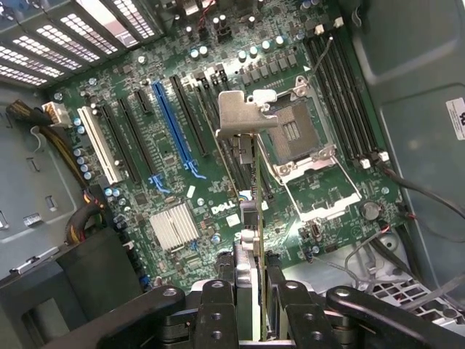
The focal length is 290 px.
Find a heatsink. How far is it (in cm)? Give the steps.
Pixel: (175, 228)
Opposite edges: (155, 235), (193, 220)
Size in the image = sqrt((193 - 155)^2 + (235 - 220)^2) = 41 px
Actual size ≈ 4.6 cm
Depth = focal length * actual size / size in the image = 290 * 4.6 / 41 = 32.5 cm
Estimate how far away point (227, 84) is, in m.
0.301
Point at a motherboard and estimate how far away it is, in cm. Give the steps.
Pixel: (144, 110)
Opposite edges: (89, 181), (367, 92)
Size in the image = sqrt((367 - 89)^2 + (181 - 92)^2) = 292 px
Actual size ≈ 31.8 cm
Depth = focal length * actual size / size in the image = 290 * 31.8 / 292 = 31.6 cm
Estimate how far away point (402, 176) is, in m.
0.304
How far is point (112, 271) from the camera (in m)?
0.269
